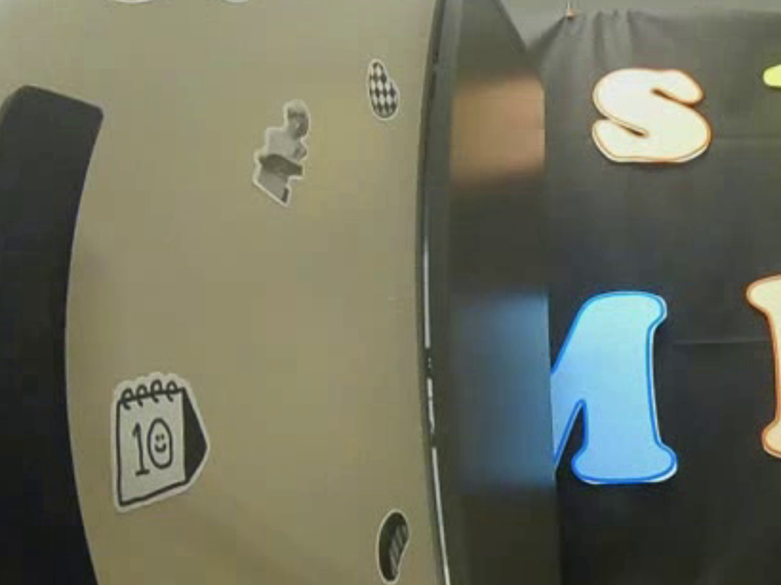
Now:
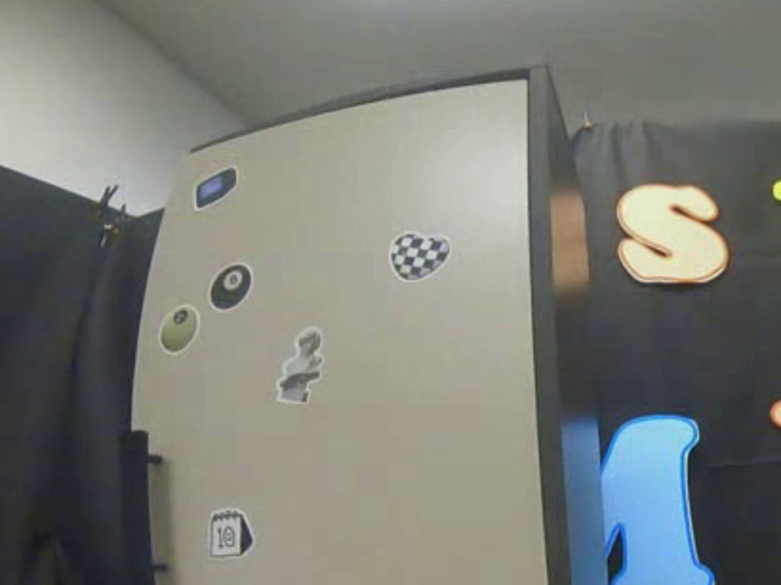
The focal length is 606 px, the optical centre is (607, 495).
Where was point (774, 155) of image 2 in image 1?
[767, 44]
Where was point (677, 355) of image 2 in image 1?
[648, 232]
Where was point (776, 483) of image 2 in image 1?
[747, 365]
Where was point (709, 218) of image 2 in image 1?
[692, 101]
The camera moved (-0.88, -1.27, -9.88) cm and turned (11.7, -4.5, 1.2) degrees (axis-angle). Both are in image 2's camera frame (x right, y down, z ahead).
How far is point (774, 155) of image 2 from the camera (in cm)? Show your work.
Same point in image 1: (767, 44)
Lens distortion: too large to triangulate
Estimated depth ~ 99.4 cm
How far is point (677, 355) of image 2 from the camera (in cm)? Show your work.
Same point in image 1: (648, 232)
Lens distortion: too large to triangulate
Estimated depth ~ 96.1 cm
